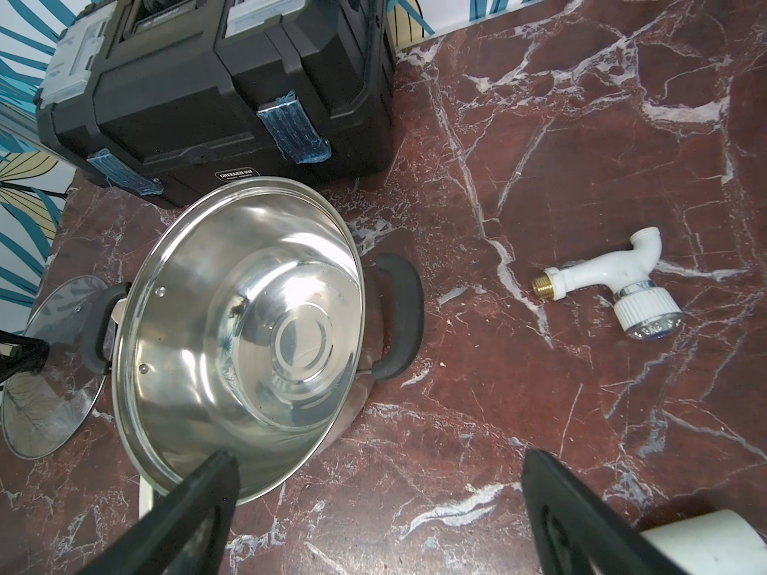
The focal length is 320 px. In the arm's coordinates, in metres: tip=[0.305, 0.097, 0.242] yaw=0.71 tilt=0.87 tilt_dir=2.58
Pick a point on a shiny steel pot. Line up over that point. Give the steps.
Shiny steel pot: pixel (242, 337)
Spot straight below the gripper: (459, 431)
Gap right in the image: about -0.259 m
Gap up in the image: about 0.096 m
Image right, in the arm's axes = (cos(yaw), sin(yaw)) = (cos(0.71), sin(0.71)) = (0.758, 0.652)
Image up, in the arm's axes = (-sin(yaw), cos(yaw)) = (-0.652, 0.758)
Move = gap right * image right + gap up * image up = -0.259 * (0.758, 0.652) + 0.096 * (-0.652, 0.758) = (-0.259, -0.096) m
Goal = tip + move = (0.305, 0.097) + (-0.259, -0.096) = (0.046, 0.001) m
Distance to move = sqrt((-0.259)^2 + (-0.096)^2) = 0.276 m
Lined up before moving (within 0.02 m)? 0.276 >= 0.02, so no
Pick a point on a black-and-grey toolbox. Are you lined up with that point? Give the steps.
Black-and-grey toolbox: pixel (222, 90)
Spot straight below the gripper: (459, 431)
Gap right in the image: about -0.168 m
Gap up in the image: about 0.265 m
Image right, in the arm's axes = (cos(yaw), sin(yaw)) = (cos(0.71), sin(0.71)) = (0.758, 0.652)
Image up, in the arm's axes = (-sin(yaw), cos(yaw)) = (-0.652, 0.758)
Move = gap right * image right + gap up * image up = -0.168 * (0.758, 0.652) + 0.265 * (-0.652, 0.758) = (-0.300, 0.091) m
Goal = tip + move = (0.305, 0.097) + (-0.300, 0.091) = (0.005, 0.188) m
Distance to move = sqrt((-0.300)^2 + 0.091^2) = 0.313 m
Lined up (within 0.02 m)? 0.313 >= 0.02, so no
